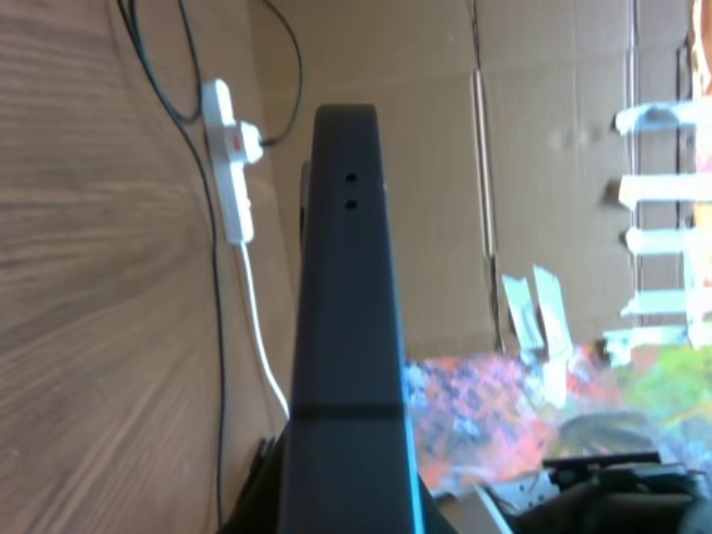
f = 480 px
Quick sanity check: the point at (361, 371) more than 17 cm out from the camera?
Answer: no
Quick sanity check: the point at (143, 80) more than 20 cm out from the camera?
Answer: yes
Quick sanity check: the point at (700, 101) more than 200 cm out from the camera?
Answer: no
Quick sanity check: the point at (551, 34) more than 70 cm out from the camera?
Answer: yes
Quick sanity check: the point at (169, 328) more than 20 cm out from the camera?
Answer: yes
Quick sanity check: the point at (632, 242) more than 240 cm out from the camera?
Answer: no
